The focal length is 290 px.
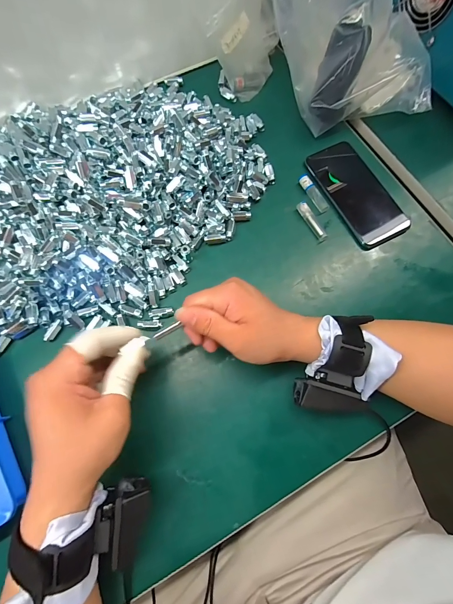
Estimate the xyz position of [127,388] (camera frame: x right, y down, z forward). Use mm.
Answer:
(-83, 72, 247)

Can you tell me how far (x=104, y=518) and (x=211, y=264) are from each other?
10.76 inches

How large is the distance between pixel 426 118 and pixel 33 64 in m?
0.55

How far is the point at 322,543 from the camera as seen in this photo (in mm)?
396

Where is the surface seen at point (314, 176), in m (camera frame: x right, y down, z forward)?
(0.120, -0.172, 0.403)

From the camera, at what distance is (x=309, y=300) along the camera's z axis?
13.93 inches

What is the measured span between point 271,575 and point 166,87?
713 mm

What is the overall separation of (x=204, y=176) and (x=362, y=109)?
0.27 meters

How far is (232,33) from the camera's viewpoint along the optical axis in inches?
15.47

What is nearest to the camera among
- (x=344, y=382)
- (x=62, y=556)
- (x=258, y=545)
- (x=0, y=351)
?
(x=62, y=556)

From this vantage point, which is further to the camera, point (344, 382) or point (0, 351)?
point (0, 351)

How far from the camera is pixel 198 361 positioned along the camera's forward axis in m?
0.34

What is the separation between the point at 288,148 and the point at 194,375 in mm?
340

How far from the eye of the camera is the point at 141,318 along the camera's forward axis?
0.35 meters

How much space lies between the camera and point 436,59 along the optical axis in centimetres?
41.0

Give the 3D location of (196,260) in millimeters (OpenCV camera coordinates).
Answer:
(-39, -53, 375)

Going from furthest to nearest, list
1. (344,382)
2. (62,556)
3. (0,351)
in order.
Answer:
(0,351), (344,382), (62,556)

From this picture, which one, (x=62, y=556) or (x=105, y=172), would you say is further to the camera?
(x=105, y=172)

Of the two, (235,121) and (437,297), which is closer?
(437,297)

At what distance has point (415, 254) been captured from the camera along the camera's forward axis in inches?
14.75

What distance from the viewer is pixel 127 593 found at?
265 millimetres

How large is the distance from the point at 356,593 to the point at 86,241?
47.8 cm

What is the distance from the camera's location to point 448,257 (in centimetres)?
37.1
